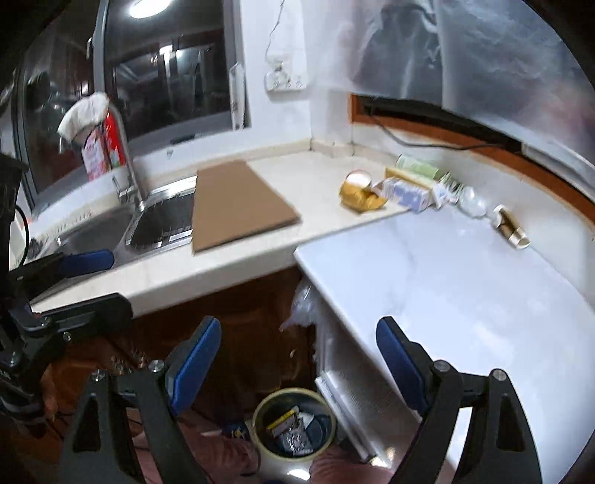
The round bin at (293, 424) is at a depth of sixty-four centimetres.
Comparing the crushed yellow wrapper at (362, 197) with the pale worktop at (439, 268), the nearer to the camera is the pale worktop.
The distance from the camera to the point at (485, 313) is eighteen centimetres.
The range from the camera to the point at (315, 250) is twenty-nine centimetres.
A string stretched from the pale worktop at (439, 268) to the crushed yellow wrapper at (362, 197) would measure sixteen centimetres.
